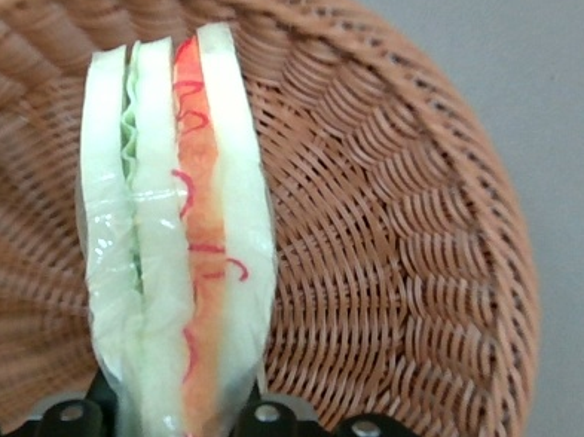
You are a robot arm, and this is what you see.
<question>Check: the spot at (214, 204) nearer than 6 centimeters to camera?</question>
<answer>No.</answer>
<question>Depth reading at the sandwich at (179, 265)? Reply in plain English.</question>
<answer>About 13.5 centimeters.</answer>
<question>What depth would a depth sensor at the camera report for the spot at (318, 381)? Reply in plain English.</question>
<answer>Roughly 26.7 centimeters.</answer>
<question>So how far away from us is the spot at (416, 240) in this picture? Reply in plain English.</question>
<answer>The spot at (416, 240) sits about 25.0 centimeters away.</answer>
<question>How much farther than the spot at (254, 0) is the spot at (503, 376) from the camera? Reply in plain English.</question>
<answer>Around 3.5 centimeters deeper.</answer>
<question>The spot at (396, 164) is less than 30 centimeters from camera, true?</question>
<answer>Yes.</answer>
